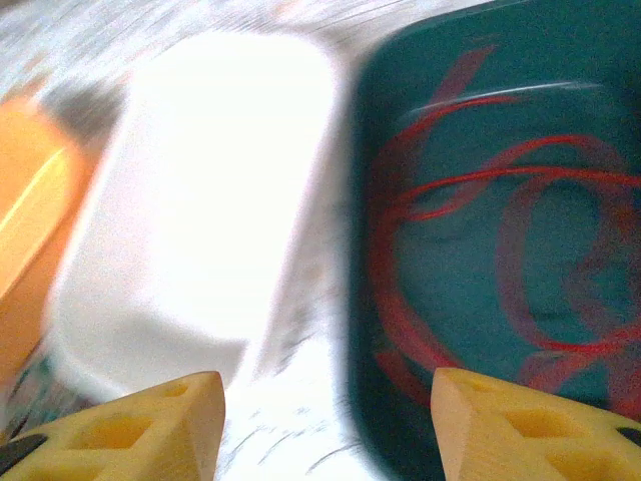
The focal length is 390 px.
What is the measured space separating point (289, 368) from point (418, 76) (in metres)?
0.205

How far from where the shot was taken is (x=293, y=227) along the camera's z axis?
0.693 ft

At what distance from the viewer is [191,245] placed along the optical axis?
0.309 meters

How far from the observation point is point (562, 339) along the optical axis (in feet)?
0.688

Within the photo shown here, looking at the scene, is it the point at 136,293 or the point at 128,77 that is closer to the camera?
the point at 136,293

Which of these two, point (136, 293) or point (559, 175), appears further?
point (136, 293)

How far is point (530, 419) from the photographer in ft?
0.238

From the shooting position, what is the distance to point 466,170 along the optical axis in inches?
9.85

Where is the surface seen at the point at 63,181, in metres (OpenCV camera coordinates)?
(-0.256, -0.057, 0.382)

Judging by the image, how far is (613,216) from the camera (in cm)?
21.6

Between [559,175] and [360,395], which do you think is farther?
[559,175]

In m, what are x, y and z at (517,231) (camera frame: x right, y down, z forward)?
(0.115, -0.005, 0.231)

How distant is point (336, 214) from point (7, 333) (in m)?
0.274

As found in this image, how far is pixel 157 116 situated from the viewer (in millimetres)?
299

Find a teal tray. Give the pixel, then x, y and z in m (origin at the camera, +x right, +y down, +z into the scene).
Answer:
(451, 100), at (0.086, -0.094, 0.261)

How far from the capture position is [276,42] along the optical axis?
0.256 meters

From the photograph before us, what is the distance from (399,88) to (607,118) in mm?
123

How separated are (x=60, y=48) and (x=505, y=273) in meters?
0.530
